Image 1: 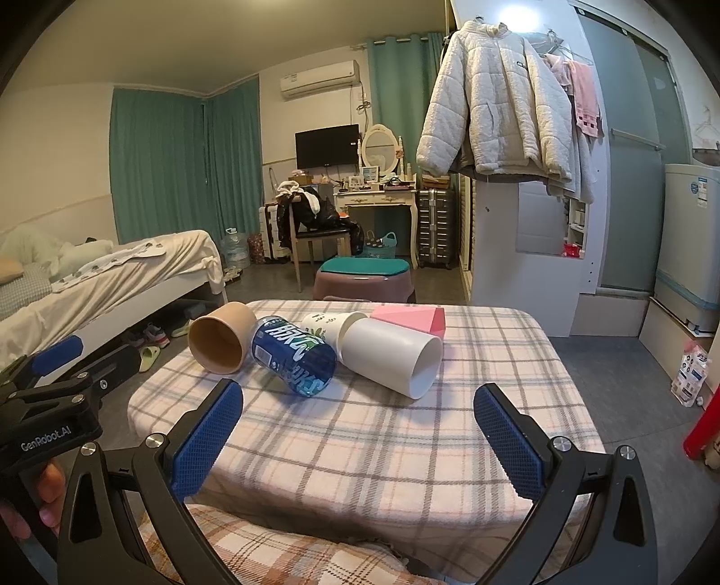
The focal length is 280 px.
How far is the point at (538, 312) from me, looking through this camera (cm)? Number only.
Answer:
121.0
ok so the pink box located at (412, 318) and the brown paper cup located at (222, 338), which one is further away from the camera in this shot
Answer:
brown paper cup
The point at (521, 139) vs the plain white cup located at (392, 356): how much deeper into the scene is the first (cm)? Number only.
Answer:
52.1
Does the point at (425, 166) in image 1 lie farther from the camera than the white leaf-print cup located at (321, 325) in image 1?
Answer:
Yes.
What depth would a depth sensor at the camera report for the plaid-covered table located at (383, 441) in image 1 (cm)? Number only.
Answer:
23.9
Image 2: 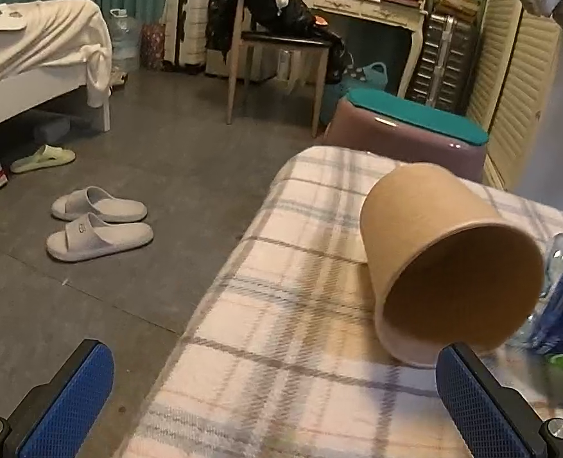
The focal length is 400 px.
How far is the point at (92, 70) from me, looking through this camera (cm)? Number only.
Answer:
134.3
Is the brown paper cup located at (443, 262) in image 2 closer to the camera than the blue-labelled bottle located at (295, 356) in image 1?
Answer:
Yes.
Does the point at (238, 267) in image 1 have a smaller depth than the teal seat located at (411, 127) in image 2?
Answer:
No.
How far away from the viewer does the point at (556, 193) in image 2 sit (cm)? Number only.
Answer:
108.9
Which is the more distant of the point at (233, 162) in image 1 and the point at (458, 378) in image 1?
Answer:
point at (233, 162) in image 1
